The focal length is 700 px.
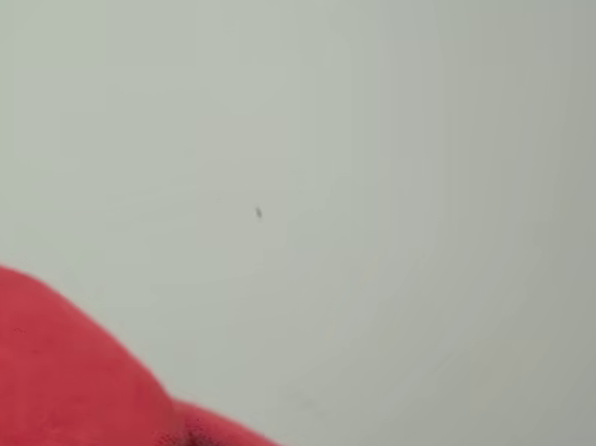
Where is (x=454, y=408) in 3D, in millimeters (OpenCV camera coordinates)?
(125, 152, 599)

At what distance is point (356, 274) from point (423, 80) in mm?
149

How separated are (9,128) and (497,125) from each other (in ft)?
1.22

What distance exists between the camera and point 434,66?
1.894 feet

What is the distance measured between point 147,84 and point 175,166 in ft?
0.22

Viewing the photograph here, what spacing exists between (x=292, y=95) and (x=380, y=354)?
0.706 feet

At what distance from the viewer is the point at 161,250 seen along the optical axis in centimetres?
56.7

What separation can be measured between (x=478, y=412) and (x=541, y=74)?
0.845 feet

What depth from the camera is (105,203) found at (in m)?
0.56

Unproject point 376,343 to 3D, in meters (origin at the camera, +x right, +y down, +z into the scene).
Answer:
(0.062, 0.097, 0.589)

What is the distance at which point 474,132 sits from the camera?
583 mm

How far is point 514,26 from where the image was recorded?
0.58 metres

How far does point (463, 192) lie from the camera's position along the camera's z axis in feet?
1.92

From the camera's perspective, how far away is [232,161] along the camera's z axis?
1.864 feet

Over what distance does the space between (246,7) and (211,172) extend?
0.12 m

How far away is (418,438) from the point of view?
0.60 meters

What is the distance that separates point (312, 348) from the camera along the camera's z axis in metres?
0.58

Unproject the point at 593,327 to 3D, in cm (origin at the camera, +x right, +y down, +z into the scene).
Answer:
(22.2, 8.4, 60.3)
